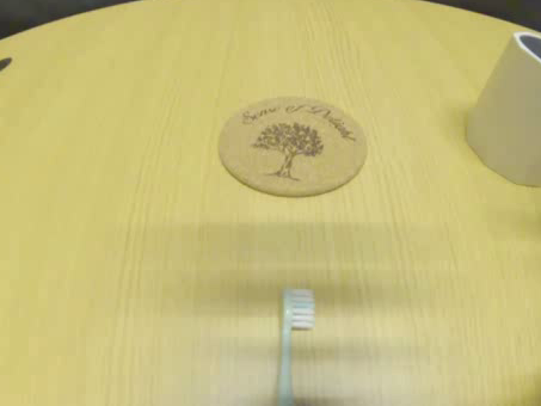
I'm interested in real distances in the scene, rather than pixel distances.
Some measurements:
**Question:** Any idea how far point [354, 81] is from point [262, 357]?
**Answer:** The 3D distance between point [354, 81] and point [262, 357] comes to 25.5 cm.

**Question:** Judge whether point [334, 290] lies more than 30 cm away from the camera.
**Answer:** No

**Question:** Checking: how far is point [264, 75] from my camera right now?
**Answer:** The picture puts point [264, 75] at a depth of 30.7 cm.

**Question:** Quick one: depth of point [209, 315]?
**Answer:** The scene depth at point [209, 315] is 17.8 cm.

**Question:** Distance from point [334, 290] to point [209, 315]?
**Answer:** The distance separating point [209, 315] and point [334, 290] is roughly 6.5 cm.

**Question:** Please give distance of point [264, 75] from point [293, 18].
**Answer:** The Euclidean distance from point [264, 75] to point [293, 18] measures 15.3 cm.

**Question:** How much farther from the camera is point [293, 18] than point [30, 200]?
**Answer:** The depth of point [293, 18] exceeds that of point [30, 200] by 16.3 cm.

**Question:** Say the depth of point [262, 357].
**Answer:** Relative to the camera, point [262, 357] sits at a depth of 16.6 cm.

